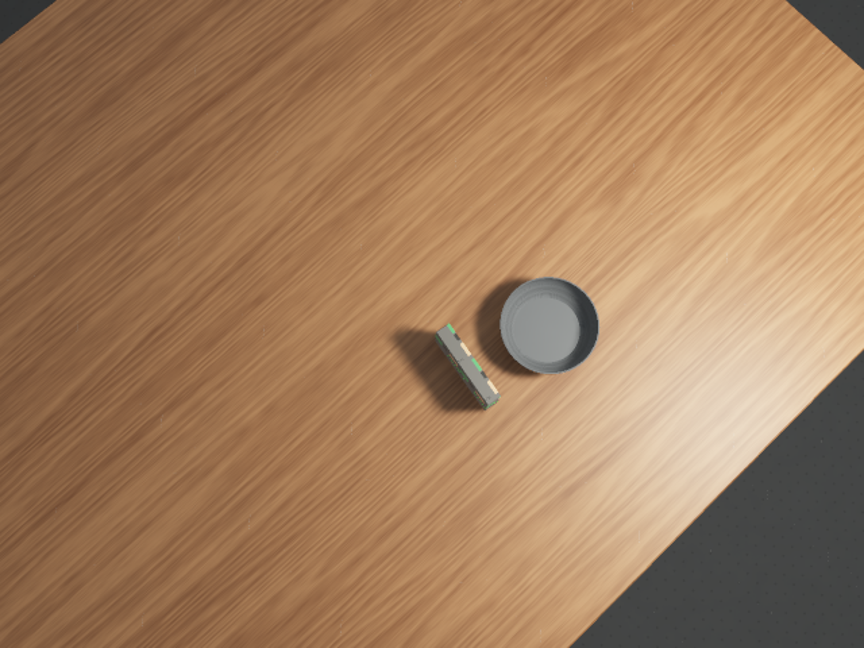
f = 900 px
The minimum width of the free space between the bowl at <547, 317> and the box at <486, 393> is 4cm.
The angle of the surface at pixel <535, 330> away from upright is 90°.
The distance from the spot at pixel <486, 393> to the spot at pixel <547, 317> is 13cm.
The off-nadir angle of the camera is 12°.
